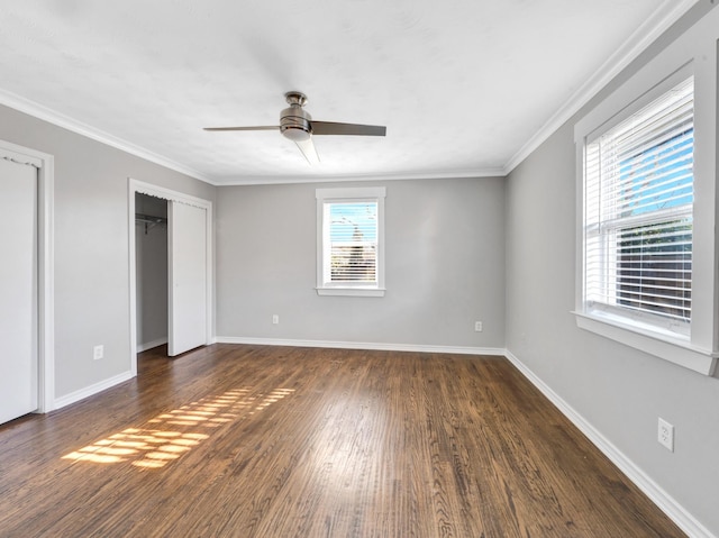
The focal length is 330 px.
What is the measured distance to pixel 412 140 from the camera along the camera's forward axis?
321 centimetres

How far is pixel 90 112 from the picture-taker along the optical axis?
2.64 m

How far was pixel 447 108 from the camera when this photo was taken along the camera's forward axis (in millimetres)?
2533

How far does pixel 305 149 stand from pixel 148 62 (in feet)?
3.47

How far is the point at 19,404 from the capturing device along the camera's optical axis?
2492 mm

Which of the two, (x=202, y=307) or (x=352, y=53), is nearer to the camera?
(x=352, y=53)

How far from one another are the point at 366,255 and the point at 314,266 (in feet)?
2.51

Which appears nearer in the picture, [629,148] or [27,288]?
[629,148]

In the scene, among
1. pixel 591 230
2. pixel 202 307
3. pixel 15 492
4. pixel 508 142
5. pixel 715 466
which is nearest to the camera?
pixel 715 466

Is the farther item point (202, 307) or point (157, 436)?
point (202, 307)

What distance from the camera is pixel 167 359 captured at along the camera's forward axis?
4.05 meters

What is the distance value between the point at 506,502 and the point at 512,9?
2395 mm

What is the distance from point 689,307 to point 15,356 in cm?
423

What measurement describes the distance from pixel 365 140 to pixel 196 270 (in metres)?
2.89

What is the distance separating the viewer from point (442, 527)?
1493 mm

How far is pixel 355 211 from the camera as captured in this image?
181 inches

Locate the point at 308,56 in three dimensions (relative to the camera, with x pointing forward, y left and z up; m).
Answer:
(1.90, 0.30, 1.23)

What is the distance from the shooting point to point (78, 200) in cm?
288

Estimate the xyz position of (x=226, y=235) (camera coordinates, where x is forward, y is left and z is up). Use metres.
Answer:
(4.83, 1.96, 0.50)

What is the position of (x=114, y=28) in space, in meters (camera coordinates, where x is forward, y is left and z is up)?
(1.68, 1.26, 1.24)

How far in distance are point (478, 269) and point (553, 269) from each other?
1.48 m

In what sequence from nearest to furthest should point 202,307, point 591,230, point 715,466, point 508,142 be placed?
point 715,466 → point 591,230 → point 508,142 → point 202,307

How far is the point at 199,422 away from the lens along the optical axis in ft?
8.07
